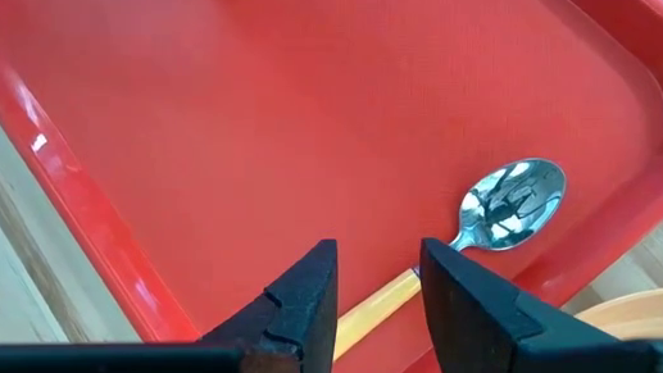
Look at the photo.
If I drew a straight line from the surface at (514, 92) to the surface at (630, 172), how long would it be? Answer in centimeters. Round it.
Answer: 8
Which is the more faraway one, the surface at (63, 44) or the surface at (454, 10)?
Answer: surface at (63, 44)
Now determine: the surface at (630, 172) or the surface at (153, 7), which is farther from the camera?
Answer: surface at (153, 7)
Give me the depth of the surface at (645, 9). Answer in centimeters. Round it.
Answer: 23
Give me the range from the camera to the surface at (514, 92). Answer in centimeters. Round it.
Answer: 26
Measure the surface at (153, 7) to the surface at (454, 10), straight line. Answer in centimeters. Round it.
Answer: 22
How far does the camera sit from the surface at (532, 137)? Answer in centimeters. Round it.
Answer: 25
